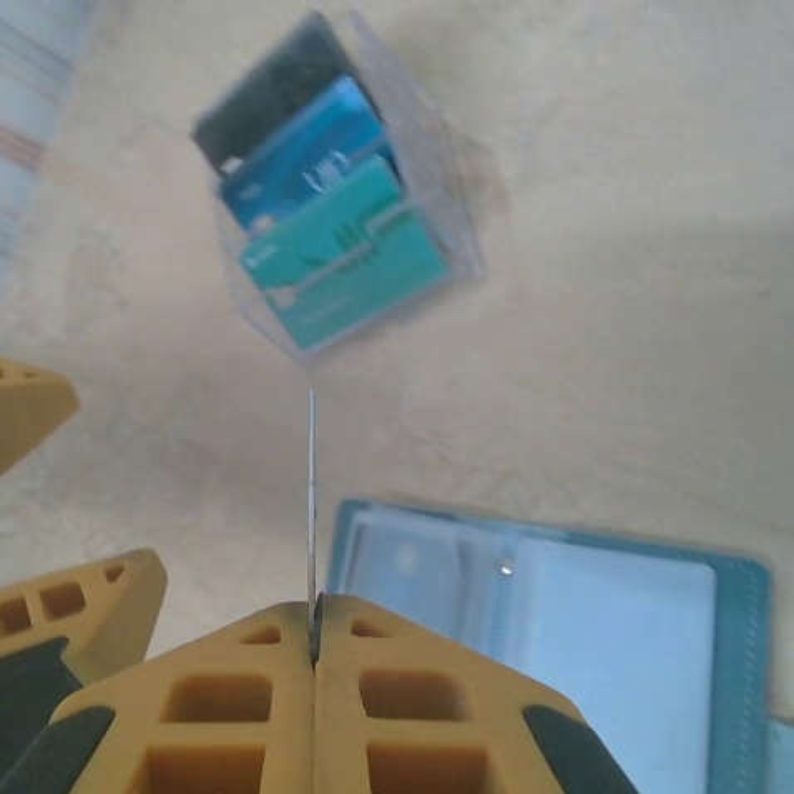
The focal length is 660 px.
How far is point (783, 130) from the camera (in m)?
0.213
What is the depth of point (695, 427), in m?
0.208
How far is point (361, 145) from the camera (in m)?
0.280
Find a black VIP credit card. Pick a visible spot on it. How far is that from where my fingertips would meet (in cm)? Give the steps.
Where the fingertips would meet: at (319, 630), depth ≈ 9.4 cm
Black VIP credit card: at (309, 58), depth ≈ 29.0 cm
Ahead = object depth − fingertip depth = 29.0 − 9.4 = 19.6 cm
Right of the fingertips ≈ -0.3 cm
Down from the fingertips ≈ -18.3 cm
Straight-line distance = √(ahead² + right² + down²) = √(19.6² + (-0.3)² + (-18.3)²) = 26.8 cm
